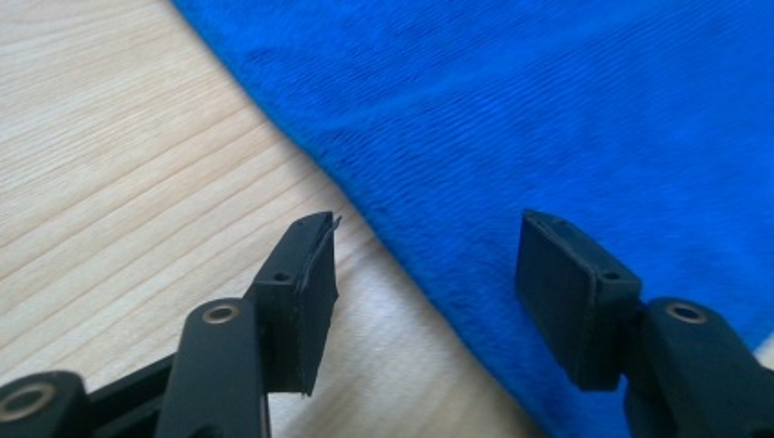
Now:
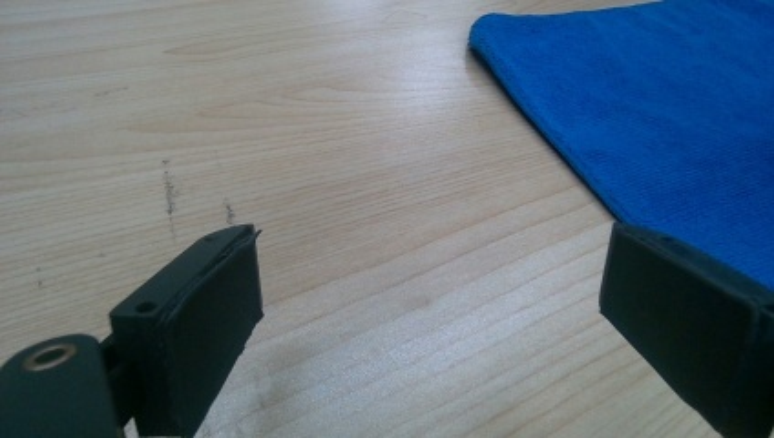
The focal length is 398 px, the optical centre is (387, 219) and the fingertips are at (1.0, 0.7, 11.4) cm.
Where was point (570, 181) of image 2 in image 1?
[240, 102]
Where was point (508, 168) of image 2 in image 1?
[161, 106]
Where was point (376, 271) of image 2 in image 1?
out of view
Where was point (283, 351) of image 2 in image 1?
out of view
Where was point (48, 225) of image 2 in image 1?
out of view
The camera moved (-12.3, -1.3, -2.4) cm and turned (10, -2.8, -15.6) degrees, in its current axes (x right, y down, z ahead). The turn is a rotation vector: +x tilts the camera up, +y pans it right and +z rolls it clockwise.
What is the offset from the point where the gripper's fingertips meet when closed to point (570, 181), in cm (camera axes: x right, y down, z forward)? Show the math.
Same point in image 1: (240, 102)
Lens distortion: small
Without the rotation = (240, 102) rotated by (-10, 2.8, 15.6) degrees = (293, 145)
Disparity in x = 293 - 570 = -277 px
Pixels from centre = 293 - 387 = -94 px
Depth = (focal length * move right - pixels from centre * move ahead) / disparity = (398 * (-12.3) - (-94) * (-2.4)) / (-277) = (-4895.4 - 225.6) / (-277) = -5121 / (-277) = 18.5 cm
Right of the camera = (x - centre x) * depth / focal length = (570 - 387) * 18.5 / 398 = 8.5 cm
Down from the camera = (y - centre y) * depth / focal length = (181 - 219) * 18.5 / 398 = -1.8 cm
From the fingertips = (right, down, depth) - fingertips = (8.5, -1.8, 18.5) - (1.0, 0.7, 11.4) = (7.5, -2.5, 7.1) cm
If I closed now, would that point be between the fingertips? no
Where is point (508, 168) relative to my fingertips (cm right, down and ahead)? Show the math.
Same point in image 1: (161, 106)
Lens distortion: small
Without the rotation = (161, 106) rotated by (-10, 2.8, 15.6) degrees = (222, 130)
Disparity in x = 222 - 508 = -286 px
Pixels from centre = 222 - 387 = -165 px
Depth = (focal length * move right - pixels from centre * move ahead) / disparity = (398 * (-12.3) - (-165) * (-2.4)) / (-286) = (-4895.4 - 396) / (-286) = -5291.4 / (-286) = 18.5 cm
Right of the camera = (x - centre x) * depth / focal length = (508 - 387) * 18.5 / 398 = 5.6 cm
Down from the camera = (y - centre y) * depth / focal length = (168 - 219) * 18.5 / 398 = -2.4 cm
From the fingertips = (right, down, depth) - fingertips = (5.6, -2.4, 18.5) - (1.0, 0.7, 11.4) = (4.6, -3.1, 7.1) cm
If I closed now, would that point be between the fingertips? no
